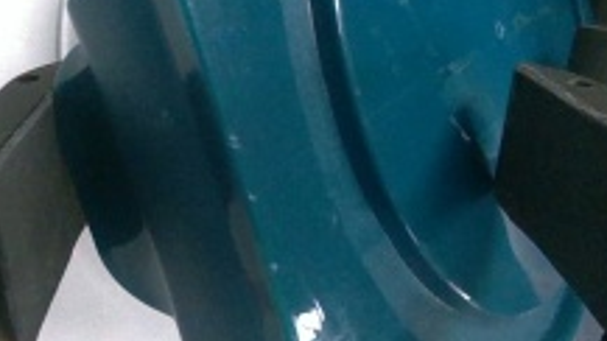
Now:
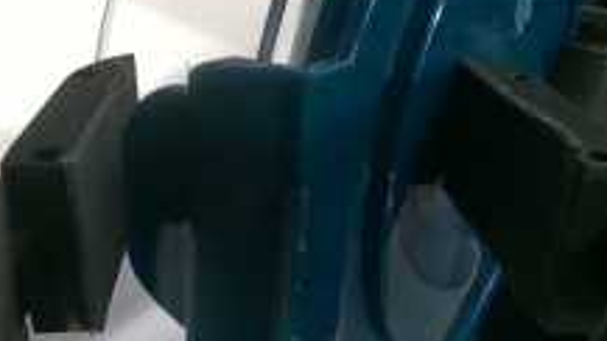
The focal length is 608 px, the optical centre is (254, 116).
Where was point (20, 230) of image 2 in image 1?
on the gripper
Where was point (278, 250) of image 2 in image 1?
moved
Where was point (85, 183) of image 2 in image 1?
on the gripper
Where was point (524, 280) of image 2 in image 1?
on the gripper
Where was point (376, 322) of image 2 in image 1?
moved
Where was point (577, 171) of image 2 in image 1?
on the gripper
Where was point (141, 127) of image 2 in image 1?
on the gripper
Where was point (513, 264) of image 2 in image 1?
on the gripper
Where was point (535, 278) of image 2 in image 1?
on the gripper
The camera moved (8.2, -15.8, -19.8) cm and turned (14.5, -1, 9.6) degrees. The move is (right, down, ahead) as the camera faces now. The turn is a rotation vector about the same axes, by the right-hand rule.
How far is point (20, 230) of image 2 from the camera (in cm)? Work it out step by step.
Match in image 1: it moves with the camera, so can't triangulate
Estimated depth ≈ 7.8 cm
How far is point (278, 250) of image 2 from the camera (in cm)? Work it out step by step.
Match in image 1: it moved, so can't triangulate
Estimated depth ≈ 8.6 cm
